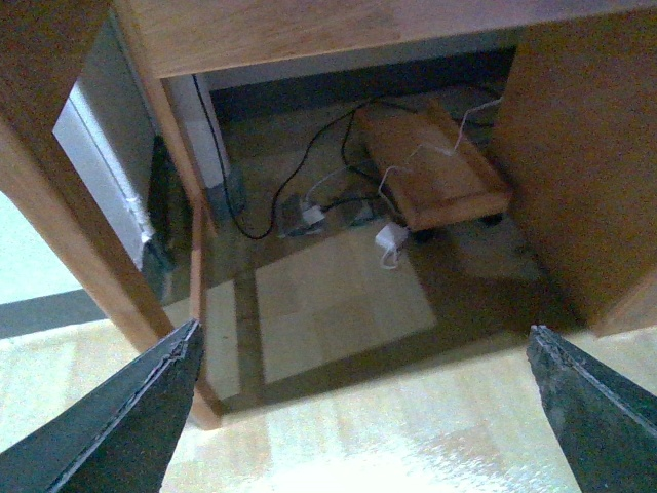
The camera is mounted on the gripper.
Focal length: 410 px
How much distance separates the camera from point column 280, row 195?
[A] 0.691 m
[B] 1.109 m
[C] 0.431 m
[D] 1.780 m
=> [B]
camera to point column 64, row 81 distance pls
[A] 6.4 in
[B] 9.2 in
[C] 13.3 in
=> [C]
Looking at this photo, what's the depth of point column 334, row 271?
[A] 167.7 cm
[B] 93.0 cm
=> [B]
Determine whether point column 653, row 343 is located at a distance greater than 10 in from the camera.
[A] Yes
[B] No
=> [A]
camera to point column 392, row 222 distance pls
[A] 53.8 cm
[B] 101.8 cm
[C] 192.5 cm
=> [B]
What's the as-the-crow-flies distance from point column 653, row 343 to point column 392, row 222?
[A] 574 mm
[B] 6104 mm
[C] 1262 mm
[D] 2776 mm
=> [A]
